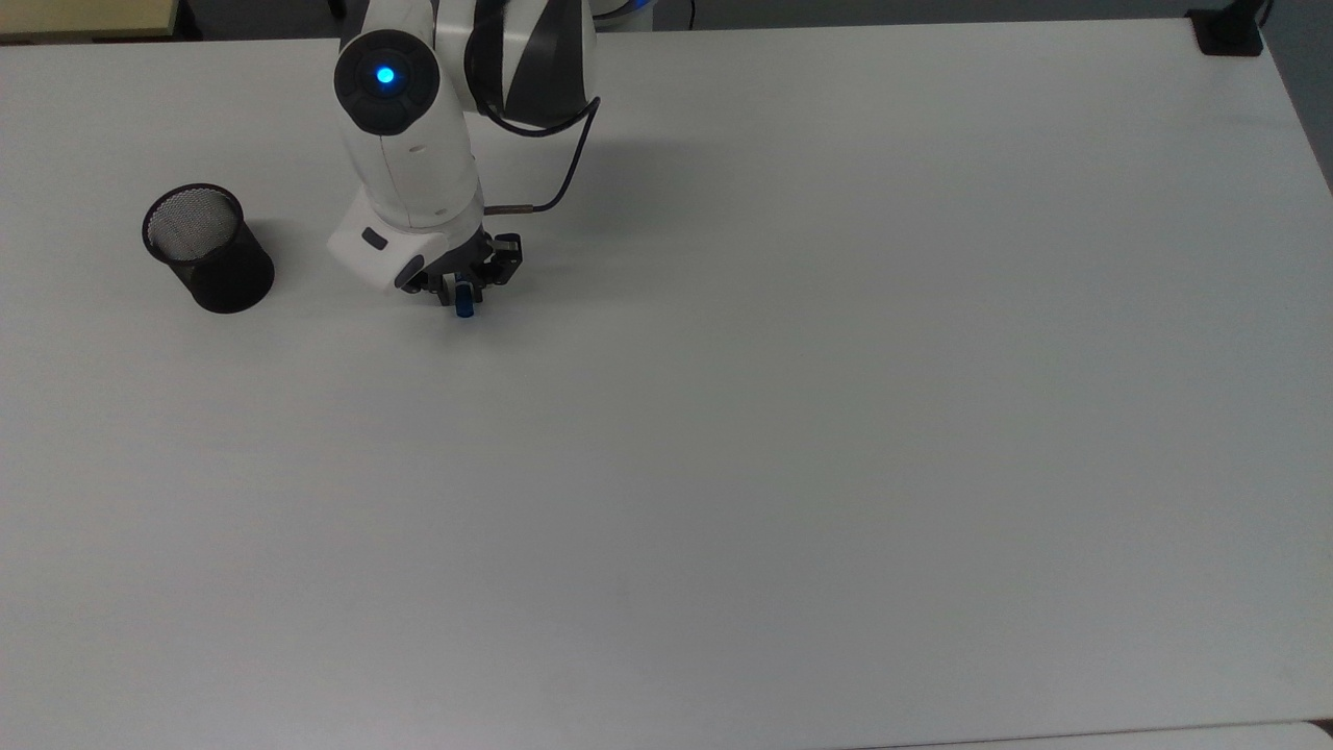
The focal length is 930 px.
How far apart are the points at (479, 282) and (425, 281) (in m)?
0.052
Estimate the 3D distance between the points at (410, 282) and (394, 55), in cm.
30.3
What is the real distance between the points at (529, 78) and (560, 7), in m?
0.055
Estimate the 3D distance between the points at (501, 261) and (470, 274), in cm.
3.1
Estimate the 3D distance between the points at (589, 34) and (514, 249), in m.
0.237
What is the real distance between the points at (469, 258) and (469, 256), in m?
0.003
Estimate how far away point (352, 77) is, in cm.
60.8
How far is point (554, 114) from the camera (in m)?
0.699
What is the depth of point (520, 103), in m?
0.692
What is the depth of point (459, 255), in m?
0.794
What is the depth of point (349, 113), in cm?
61.0
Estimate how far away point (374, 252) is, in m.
0.729
